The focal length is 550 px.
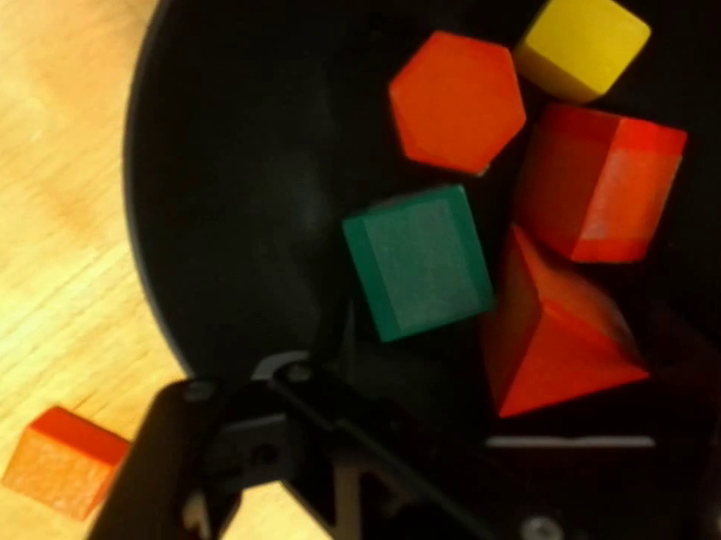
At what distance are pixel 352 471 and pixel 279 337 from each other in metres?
0.082

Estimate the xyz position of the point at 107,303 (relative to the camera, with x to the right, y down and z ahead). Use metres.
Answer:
(-0.091, 0.012, 0.207)

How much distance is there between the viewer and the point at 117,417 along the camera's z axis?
21.9 centimetres

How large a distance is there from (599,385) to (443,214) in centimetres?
6.3

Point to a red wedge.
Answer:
(563, 361)

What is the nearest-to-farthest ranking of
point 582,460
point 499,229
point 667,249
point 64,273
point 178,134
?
point 582,460
point 178,134
point 667,249
point 499,229
point 64,273

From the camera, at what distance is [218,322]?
15.3 centimetres

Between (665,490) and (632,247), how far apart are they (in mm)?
82

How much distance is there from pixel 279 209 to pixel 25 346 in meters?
0.115

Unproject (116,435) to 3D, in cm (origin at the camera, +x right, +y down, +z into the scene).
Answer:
(-9.3, 6.4, 22.0)

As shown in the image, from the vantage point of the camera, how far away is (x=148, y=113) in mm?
125

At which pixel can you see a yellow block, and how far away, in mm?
(586, 45), 145 mm

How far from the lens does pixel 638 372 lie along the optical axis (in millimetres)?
142

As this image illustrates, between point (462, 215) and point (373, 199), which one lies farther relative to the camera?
point (373, 199)

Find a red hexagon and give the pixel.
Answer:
(458,102)

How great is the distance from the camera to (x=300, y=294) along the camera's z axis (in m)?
0.179

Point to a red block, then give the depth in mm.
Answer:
(605, 188), 141 mm

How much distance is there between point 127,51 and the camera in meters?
0.184

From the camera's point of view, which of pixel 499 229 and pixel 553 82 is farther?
pixel 499 229

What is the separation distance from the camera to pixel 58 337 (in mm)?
212

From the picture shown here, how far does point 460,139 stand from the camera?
0.150m
